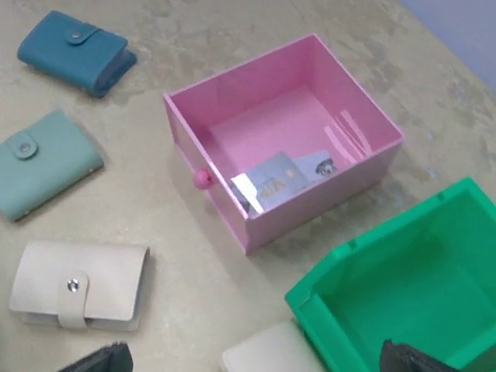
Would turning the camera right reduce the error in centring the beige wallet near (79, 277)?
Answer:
No
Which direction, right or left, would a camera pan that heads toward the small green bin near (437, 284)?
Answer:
Right
